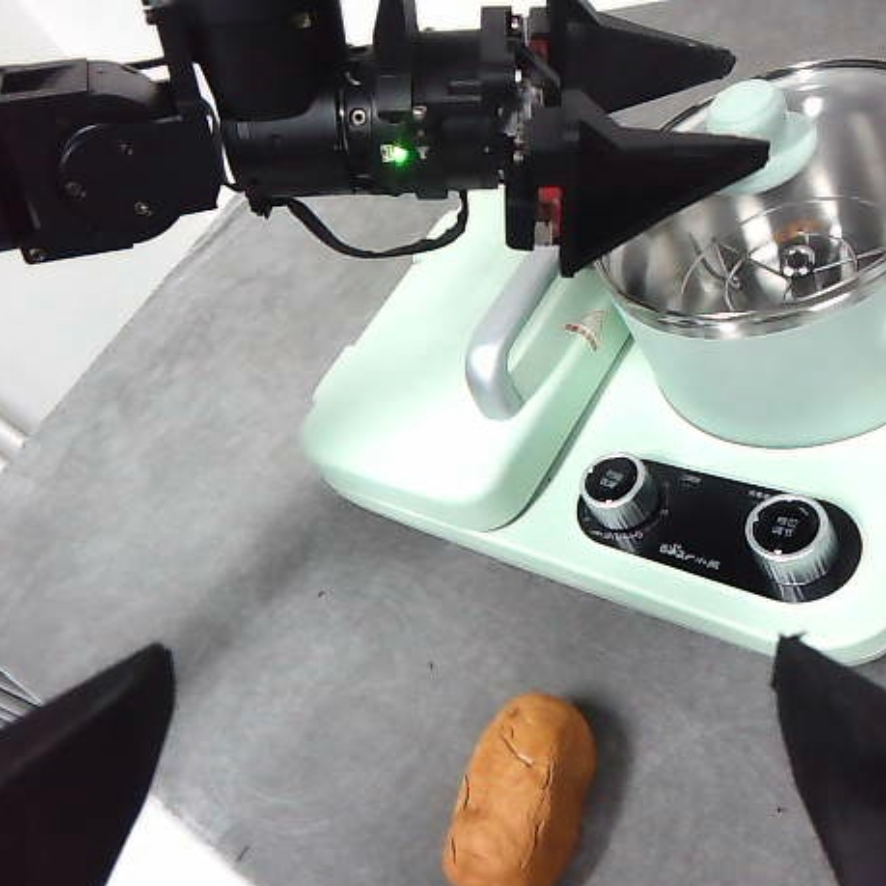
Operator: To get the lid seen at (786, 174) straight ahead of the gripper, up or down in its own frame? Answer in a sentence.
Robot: In the end effector's frame, the vertical direction toward the lid seen at (786, 174) is up.
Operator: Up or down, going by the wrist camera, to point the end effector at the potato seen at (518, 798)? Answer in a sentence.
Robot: Seen from the hand camera, aiming at the potato seen at (518, 798) calls for a shift down.
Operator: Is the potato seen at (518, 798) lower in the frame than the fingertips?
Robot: Yes.
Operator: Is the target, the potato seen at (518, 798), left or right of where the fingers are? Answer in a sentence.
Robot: Relative to the end effector, the potato seen at (518, 798) falls on the right.
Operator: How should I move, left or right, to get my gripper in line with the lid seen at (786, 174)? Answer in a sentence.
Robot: Relative to the gripper, the lid seen at (786, 174) is on the right.
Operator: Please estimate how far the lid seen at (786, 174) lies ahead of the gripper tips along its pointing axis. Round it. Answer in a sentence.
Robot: The approach-axis offset between the TCP and the lid seen at (786, 174) is 26 cm.
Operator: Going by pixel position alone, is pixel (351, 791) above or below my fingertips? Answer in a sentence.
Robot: Pixel (351, 791) appears below the fingertips in the frame.
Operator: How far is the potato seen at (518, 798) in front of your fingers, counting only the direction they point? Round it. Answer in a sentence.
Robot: Measured along the approach axis, the fingertips are short of the potato seen at (518, 798) by 19 cm.
